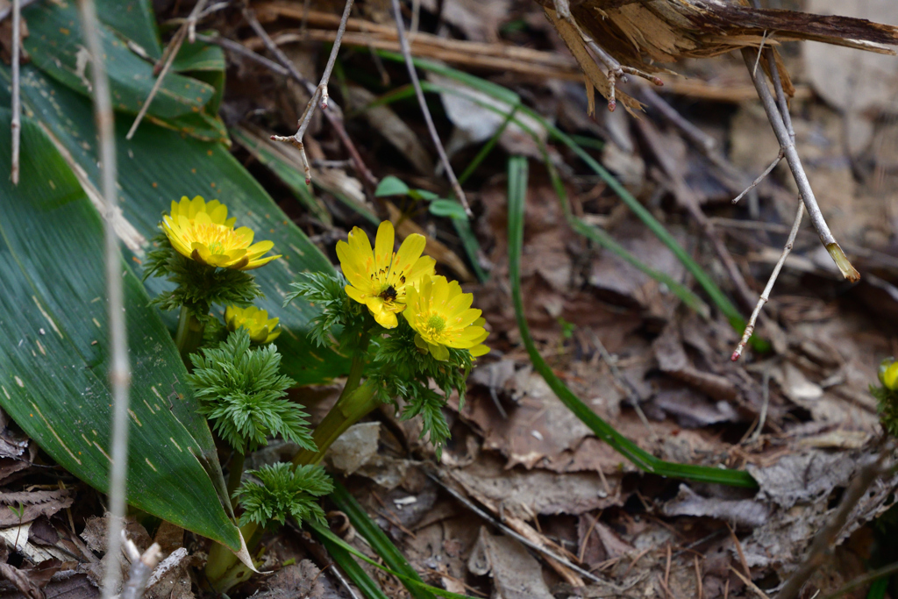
The estimated depth of point (462, 359) from the camera is 21 centimetres.
The camera sees the flower cluster seen at (410, 293) at a depth of 20 centimetres.
Of the pale dry stick seen at (799, 174) and point (480, 427), the camera is closer to the pale dry stick seen at (799, 174).
From the viewpoint of this photo, the yellow flower seen at (213, 236) is 22 centimetres away.
By my estimate, the green flower stem seen at (339, 421) is 23 centimetres from the camera.
A straight line from the green flower stem seen at (339, 421) to point (462, 359) would be 5 centimetres long.
By my estimate, point (188, 455) is 22 centimetres from the camera.
The depth of point (367, 432) is 27 centimetres.
